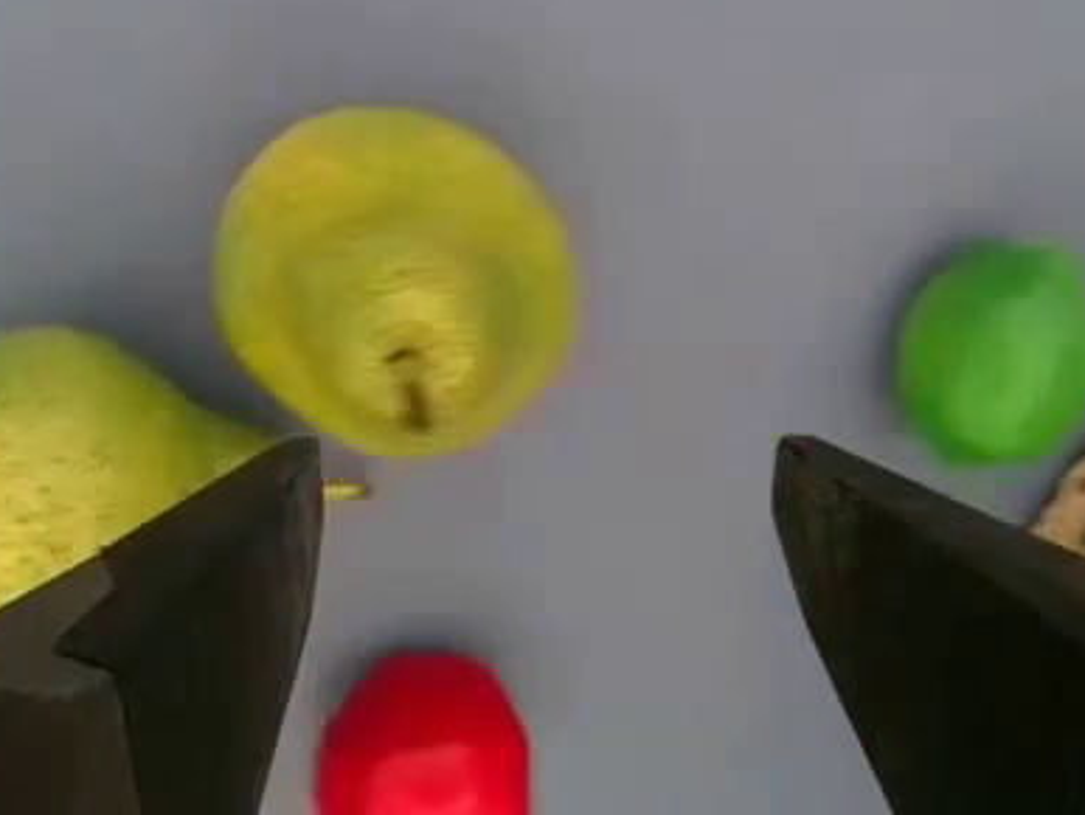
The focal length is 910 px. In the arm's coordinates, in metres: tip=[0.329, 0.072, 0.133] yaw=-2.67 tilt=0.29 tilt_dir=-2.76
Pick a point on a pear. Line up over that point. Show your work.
Pear: at (394, 282)
Spot straight below the gripper: (448, 339)
Offset right in the picture ≈ -0.008 m
Offset up in the picture ≈ 0.009 m
Picture right, in the arm's axes = (cos(yaw), sin(yaw)) = (cos(-2.67), sin(-2.67)) = (-0.891, -0.454)
Picture up, in the arm's axes = (-sin(yaw), cos(yaw)) = (0.454, -0.891)
Move = offset right · picture right + offset up · picture up = -0.008 · (-0.891, -0.454) + 0.009 · (0.454, -0.891) = (0.011, -0.004) m
New position = tip + move = (0.329, 0.072) + (0.011, -0.004) = (0.340, 0.068) m
Distance to move = √(0.011² + (-0.004)²) = 0.012 m
Lined up to begin with (within 0.02 m)? 0.012 < 0.02, so yes
